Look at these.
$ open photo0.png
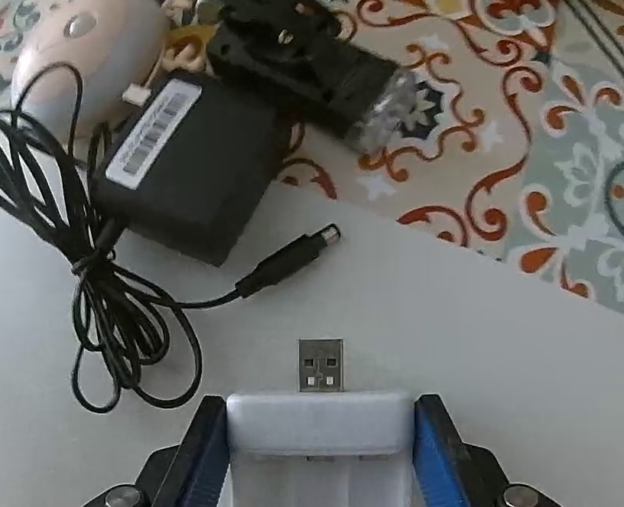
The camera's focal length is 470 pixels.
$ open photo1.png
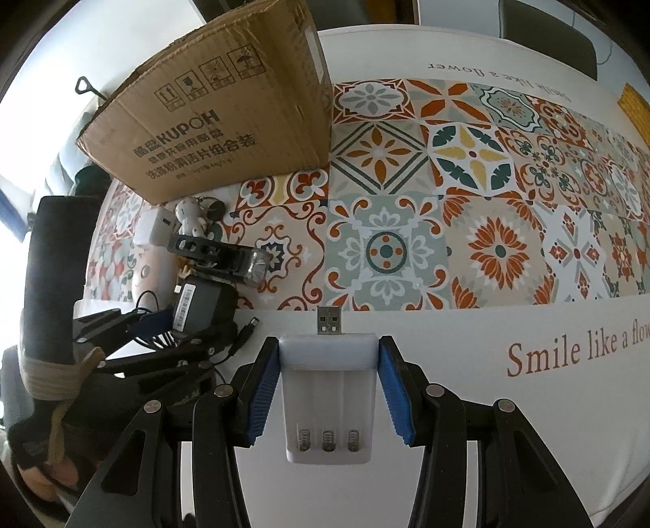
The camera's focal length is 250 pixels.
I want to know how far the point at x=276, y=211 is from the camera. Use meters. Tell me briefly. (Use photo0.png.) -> Close to 0.152 m.
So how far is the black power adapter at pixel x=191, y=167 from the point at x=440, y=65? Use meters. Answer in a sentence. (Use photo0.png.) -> My estimate is 0.099 m.
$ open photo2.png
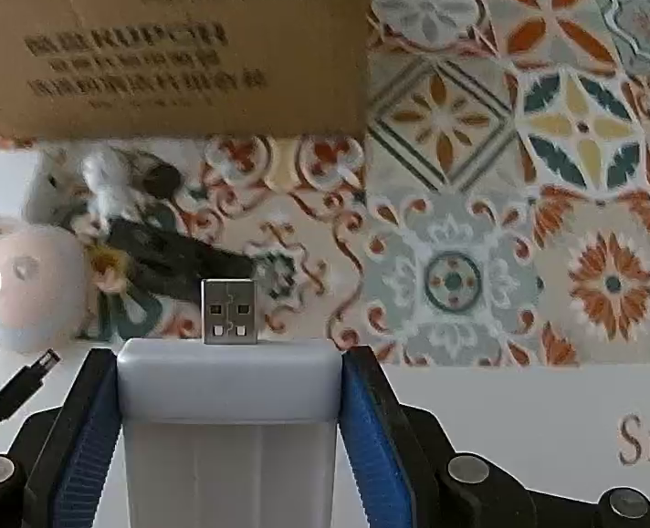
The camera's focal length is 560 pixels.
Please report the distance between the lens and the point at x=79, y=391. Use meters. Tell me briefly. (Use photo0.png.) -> Somewhere near 0.132 m.
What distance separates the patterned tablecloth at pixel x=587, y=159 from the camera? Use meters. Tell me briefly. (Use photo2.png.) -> Maybe 0.303 m.
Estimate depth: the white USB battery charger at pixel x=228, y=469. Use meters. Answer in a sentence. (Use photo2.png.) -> It's 0.114 m away.
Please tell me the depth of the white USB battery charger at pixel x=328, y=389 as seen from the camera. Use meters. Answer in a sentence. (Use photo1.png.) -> I'd say 0.109 m.
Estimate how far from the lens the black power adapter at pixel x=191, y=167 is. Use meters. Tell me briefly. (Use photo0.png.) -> 0.126 m or so.
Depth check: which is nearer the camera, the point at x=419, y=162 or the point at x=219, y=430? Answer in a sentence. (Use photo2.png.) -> The point at x=219, y=430 is closest.
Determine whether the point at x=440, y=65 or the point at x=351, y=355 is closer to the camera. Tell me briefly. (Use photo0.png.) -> The point at x=351, y=355.
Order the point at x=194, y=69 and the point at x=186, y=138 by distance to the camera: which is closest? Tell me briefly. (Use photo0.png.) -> Looks like the point at x=186, y=138.
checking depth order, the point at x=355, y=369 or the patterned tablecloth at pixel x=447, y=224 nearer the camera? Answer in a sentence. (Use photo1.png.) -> The closer one is the point at x=355, y=369.
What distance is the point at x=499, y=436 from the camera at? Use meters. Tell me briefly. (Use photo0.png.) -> Depth: 0.125 m.
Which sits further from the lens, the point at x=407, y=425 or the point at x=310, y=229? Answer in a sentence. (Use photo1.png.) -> The point at x=310, y=229 is more distant.
